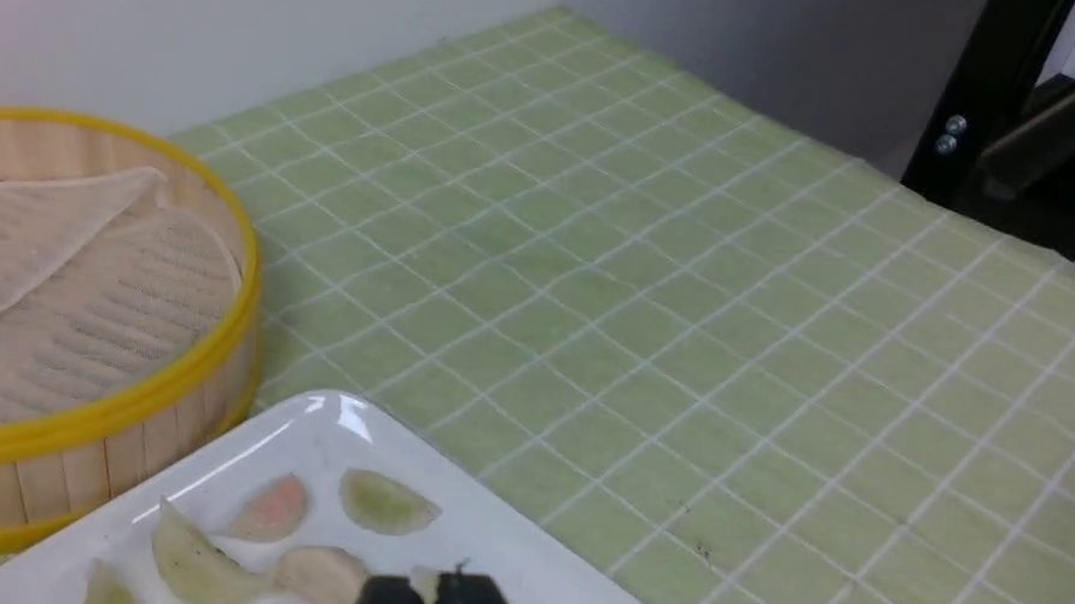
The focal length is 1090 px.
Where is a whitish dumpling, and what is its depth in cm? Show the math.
Pixel: (208, 580)
Edge pixels: (174, 595), (214, 545)
Apparent size = √((214 - 174)² + (595 - 545)²) = 64 px
Actual size ≈ 2.6 cm
Distance = focal length × actual size / apparent size = 1090 × 2.6 / 64 = 44.3 cm
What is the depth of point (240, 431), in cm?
52.1
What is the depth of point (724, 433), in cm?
59.0
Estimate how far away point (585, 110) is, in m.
0.839
